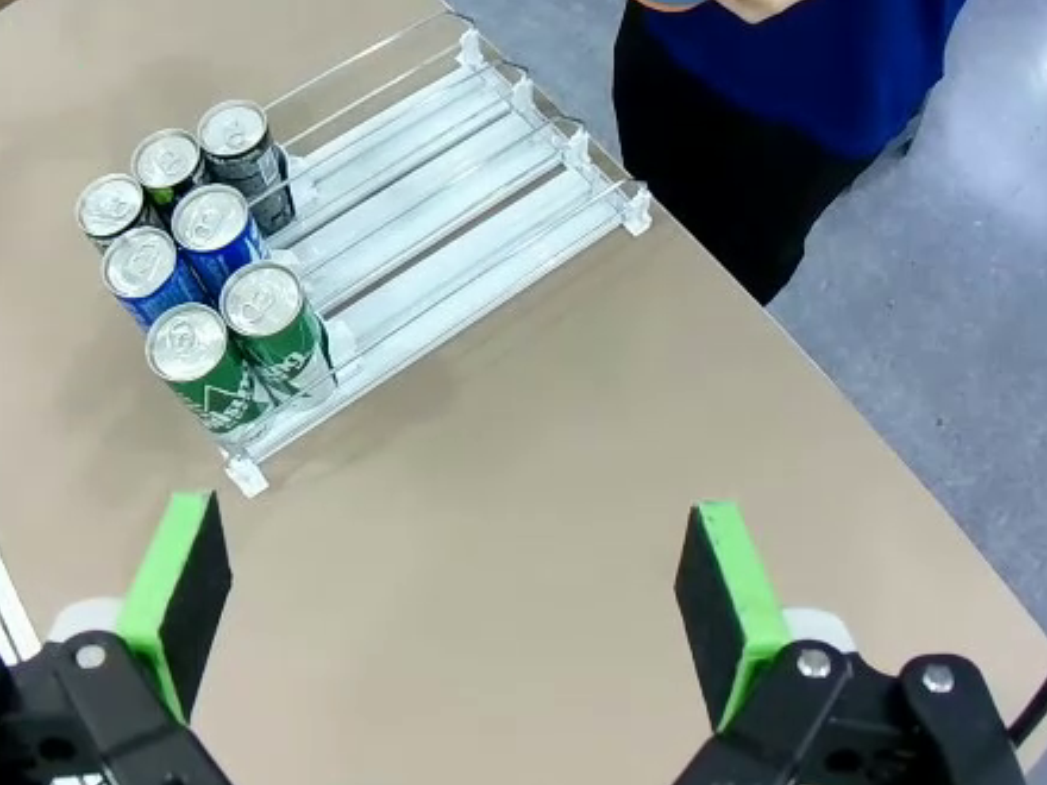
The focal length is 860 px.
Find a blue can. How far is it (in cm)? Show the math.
Position in the image: (215, 229)
Edges: (186, 256), (253, 220)
Size in the image = sqrt((253 - 186)^2 + (256 - 220)^2) = 76 px
Real size ≈ 4.9 cm
Depth = focal length * real size / size in the image = 860 * 4.9 / 76 = 55.4 cm
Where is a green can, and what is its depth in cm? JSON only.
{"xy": [189, 348], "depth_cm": 49.6}
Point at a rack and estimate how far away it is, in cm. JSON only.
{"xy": [448, 189], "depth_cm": 70.2}
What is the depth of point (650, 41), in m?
0.850
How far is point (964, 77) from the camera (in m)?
1.887
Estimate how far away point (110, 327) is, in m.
0.669
